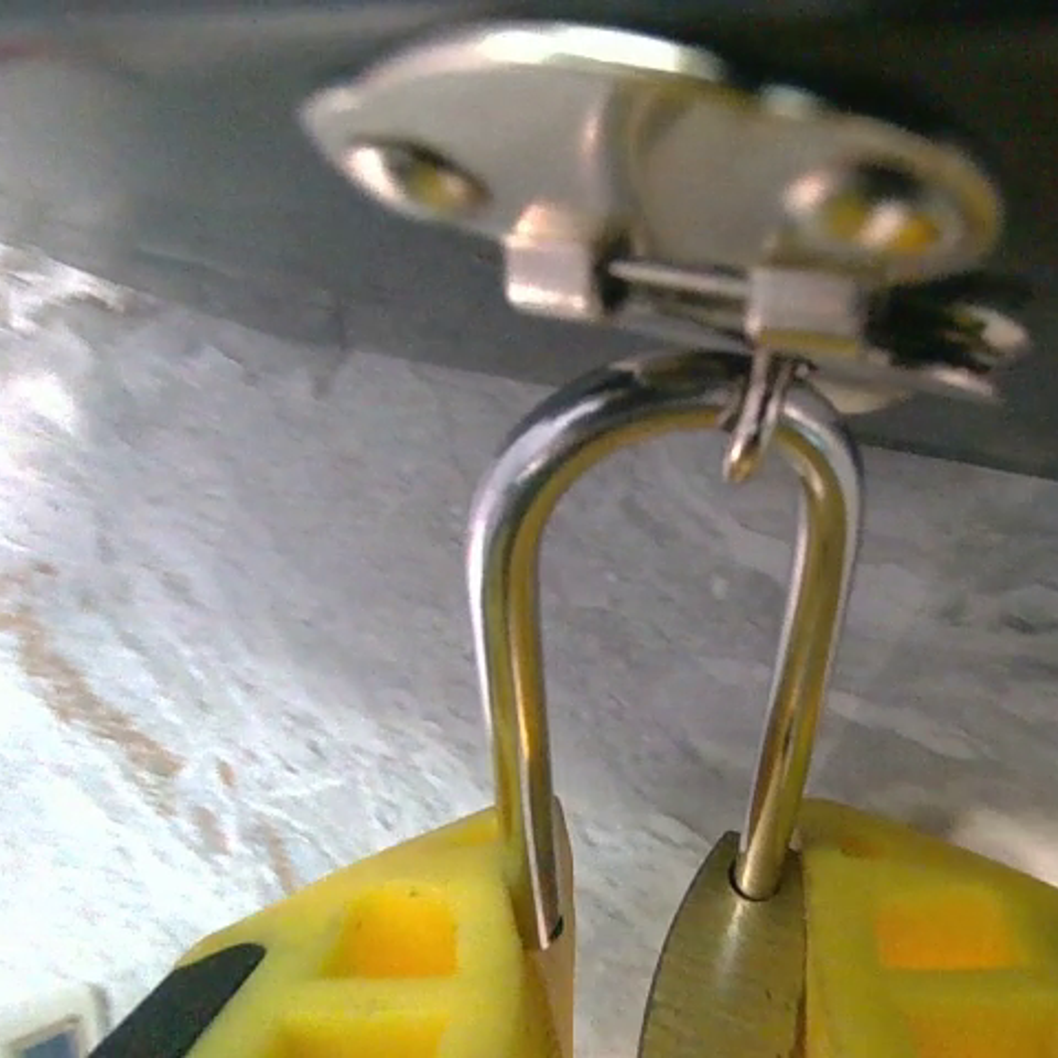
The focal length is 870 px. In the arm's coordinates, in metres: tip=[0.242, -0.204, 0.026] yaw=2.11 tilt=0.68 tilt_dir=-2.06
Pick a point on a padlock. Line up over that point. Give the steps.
Padlock: pixel (721, 979)
Spot straight below the gripper: (707, 831)
Offset right in the image ≈ 0.008 m
Offset up in the image ≈ -0.010 m
Image right, in the arm's axes = (cos(yaw), sin(yaw)) = (cos(2.11), sin(2.11)) = (-0.513, 0.858)
Image up, in the arm's axes = (-sin(yaw), cos(yaw)) = (-0.858, -0.513)
Move = offset right * image right + offset up * image up = 0.008 * (-0.513, 0.858) + (-0.010) * (-0.858, -0.513) = (0.004, 0.012) m
Target = tip + move = (0.242, -0.204) + (0.004, 0.012) = (0.246, -0.192) m
Length of the move = sqrt(0.004^2 + 0.012^2) = 0.013 m
Lined up before the move (within 0.02 m)? 0.013 < 0.02, so yes
